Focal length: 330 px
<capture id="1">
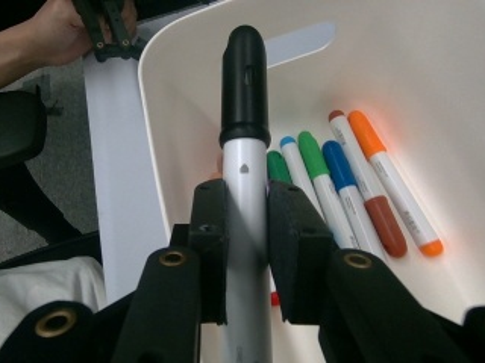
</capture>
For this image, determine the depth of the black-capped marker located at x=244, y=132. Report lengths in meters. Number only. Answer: 0.097
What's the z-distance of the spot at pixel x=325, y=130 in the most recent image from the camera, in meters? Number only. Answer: 0.304
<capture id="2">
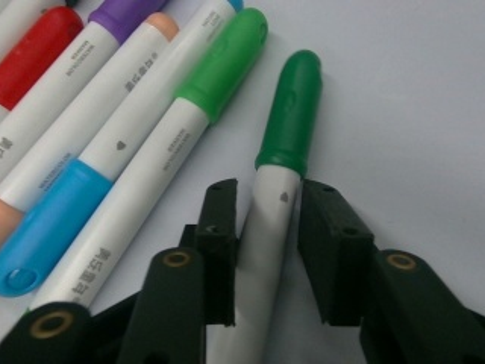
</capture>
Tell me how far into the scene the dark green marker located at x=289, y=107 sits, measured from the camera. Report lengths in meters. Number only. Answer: 0.101
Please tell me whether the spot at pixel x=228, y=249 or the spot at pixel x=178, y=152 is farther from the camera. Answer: spot at pixel x=178, y=152
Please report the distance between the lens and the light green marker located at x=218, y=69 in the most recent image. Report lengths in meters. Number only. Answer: 0.118
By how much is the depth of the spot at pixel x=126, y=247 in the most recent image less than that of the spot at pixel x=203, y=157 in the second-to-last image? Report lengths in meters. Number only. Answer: 0.158
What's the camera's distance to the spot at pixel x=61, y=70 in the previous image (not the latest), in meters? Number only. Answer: 1.328
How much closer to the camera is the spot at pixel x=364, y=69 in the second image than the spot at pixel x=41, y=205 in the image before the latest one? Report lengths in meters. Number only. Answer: 0.333
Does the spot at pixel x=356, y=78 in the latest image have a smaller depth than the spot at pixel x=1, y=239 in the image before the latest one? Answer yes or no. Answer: Yes
